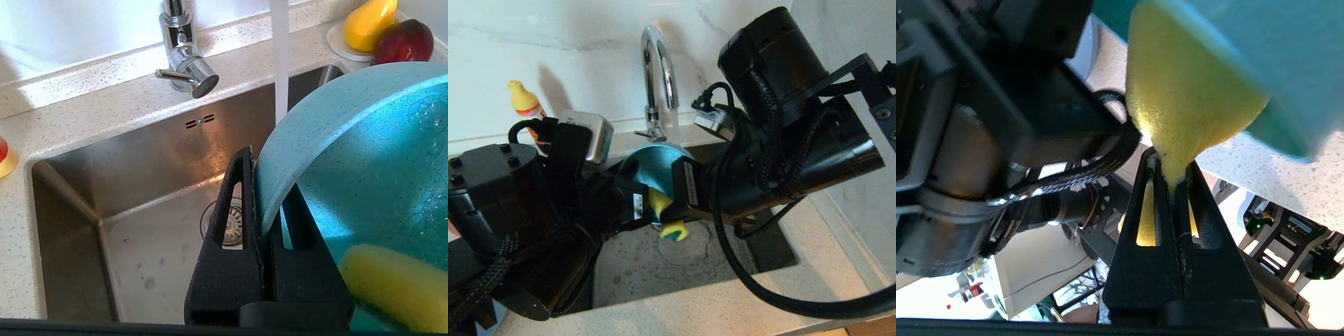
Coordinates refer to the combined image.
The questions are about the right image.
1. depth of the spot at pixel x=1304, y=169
Approximately 29.7 cm.
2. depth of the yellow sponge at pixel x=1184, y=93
Approximately 10.1 cm.
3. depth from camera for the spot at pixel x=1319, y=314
Approximately 98.7 cm.
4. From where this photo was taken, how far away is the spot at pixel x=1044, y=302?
Approximately 203.5 cm.
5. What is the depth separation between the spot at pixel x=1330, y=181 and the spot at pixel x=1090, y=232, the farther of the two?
Approximately 33.6 cm.
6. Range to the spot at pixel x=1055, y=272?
Approximately 190.8 cm.
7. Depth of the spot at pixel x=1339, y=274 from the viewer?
Approximately 89.8 cm.
